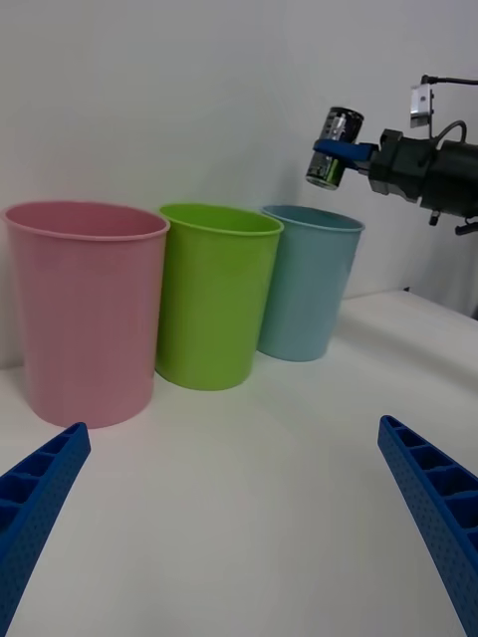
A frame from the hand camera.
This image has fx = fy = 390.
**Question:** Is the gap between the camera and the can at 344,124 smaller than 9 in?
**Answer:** no

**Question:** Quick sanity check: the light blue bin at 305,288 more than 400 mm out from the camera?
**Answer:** yes

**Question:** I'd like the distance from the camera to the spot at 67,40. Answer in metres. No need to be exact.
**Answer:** about 0.42 m

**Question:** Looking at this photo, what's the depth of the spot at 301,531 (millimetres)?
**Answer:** about 336 mm

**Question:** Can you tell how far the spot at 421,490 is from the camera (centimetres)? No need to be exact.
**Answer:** about 11 cm

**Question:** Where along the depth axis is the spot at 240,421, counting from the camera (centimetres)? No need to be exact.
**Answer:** about 46 cm

